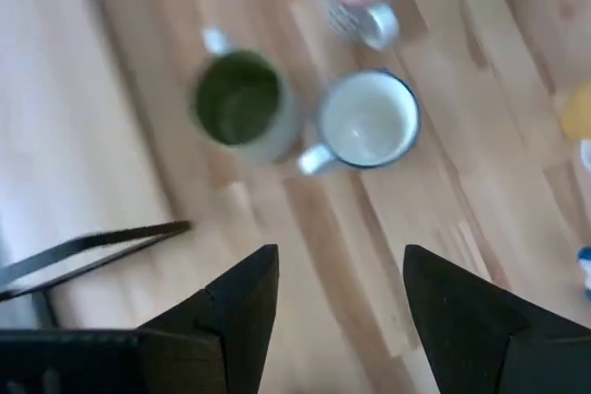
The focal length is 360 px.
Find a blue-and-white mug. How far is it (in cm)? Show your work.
Location: (369, 109)
Edges: (317, 125), (418, 113)
Size in the image = √((418 − 317)² + (125 − 113)²) = 102 px
Real size ≈ 8.6 cm
Distance from the camera = focal length × real size / size in the image = 360 × 8.6 / 102 = 30.4 cm
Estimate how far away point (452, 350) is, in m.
0.077
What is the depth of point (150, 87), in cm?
44.1
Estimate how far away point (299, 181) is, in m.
0.414
